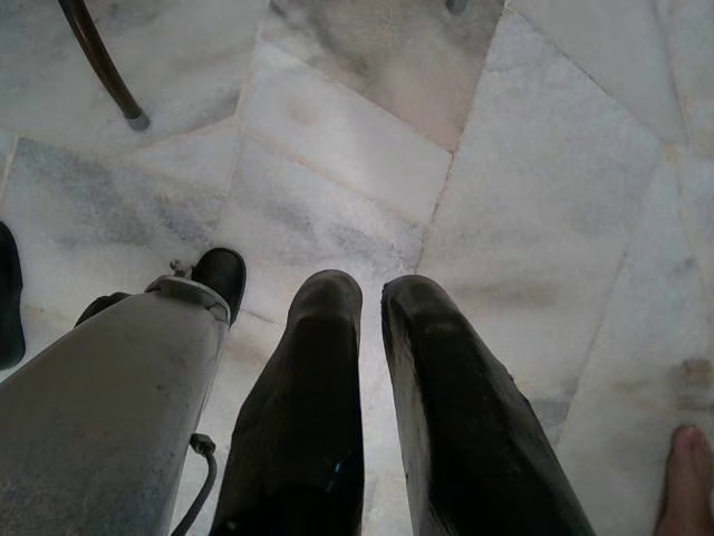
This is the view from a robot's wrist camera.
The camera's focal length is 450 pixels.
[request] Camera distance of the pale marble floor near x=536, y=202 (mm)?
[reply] Depth: 693 mm.
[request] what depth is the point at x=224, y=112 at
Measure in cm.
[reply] Around 61.3 cm.
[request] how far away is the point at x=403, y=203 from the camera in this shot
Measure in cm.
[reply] It's about 66.2 cm away.
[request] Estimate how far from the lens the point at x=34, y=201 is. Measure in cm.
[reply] Somewhere near 59.2 cm.
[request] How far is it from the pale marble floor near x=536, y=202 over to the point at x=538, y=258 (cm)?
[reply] Just about 8.8 cm.
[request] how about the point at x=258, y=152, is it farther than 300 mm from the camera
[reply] yes
